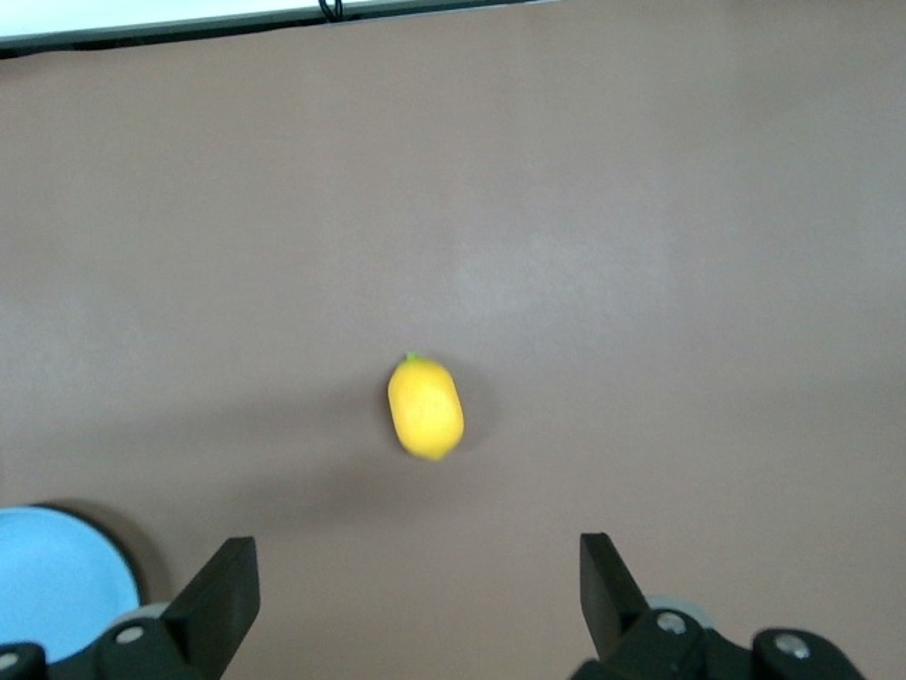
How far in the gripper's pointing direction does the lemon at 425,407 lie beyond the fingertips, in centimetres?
~27.2 centimetres

